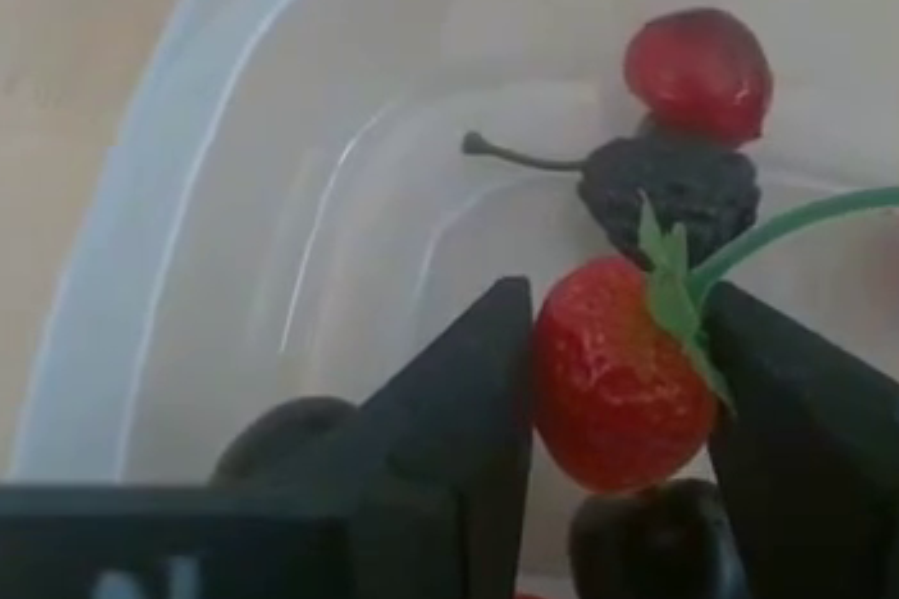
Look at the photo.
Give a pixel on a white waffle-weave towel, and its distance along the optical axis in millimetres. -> No white waffle-weave towel in view
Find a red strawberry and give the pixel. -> 618,372
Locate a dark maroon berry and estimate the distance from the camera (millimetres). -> 672,190, 118 millimeters
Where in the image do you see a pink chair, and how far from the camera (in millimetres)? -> Not in frame
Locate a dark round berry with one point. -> 654,549
